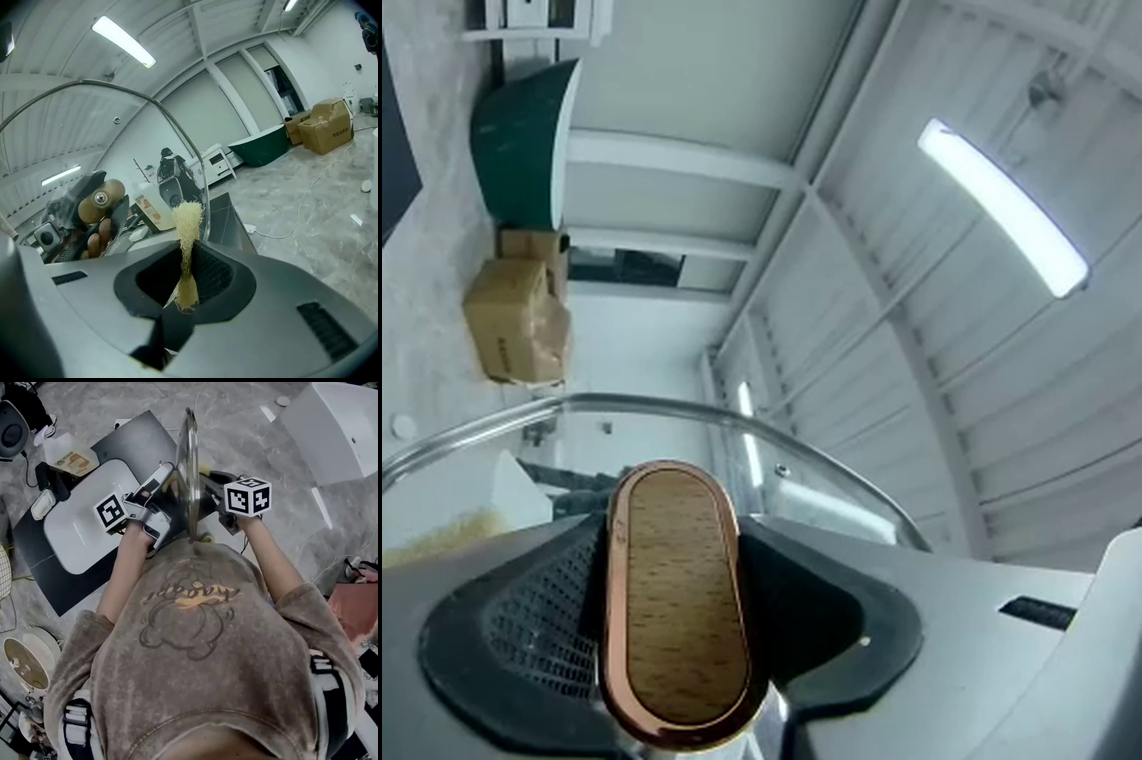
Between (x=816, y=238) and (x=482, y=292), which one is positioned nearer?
(x=482, y=292)

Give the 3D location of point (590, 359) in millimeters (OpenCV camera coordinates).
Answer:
(-2474, -283, 4326)

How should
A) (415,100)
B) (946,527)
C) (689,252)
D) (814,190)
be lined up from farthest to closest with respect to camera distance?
(689,252)
(814,190)
(946,527)
(415,100)

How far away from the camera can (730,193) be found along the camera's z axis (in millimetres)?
2926

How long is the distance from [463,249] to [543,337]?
82.4 centimetres

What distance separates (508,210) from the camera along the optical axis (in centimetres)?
166.8

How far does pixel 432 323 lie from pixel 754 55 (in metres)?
2.863

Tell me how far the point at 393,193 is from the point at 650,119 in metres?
2.759

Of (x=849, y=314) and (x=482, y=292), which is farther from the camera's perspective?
(x=849, y=314)

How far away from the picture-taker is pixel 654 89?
1.867 m

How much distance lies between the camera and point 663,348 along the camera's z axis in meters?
4.612

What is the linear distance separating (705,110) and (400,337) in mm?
2669

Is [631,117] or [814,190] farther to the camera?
[814,190]

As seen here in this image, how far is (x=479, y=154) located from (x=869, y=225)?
2.893 meters

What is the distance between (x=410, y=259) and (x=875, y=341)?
116.05 inches

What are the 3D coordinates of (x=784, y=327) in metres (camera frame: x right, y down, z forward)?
(0.266, -0.595, 3.777)

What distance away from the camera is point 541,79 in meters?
1.155

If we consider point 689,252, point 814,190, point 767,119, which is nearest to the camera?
point 767,119

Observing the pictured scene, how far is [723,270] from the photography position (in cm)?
389.1

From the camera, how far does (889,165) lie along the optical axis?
2.267m

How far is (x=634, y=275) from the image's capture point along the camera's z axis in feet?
11.854

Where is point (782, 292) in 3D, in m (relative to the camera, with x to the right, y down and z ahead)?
(0.256, -0.996, 3.770)

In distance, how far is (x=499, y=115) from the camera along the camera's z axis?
1.155 metres
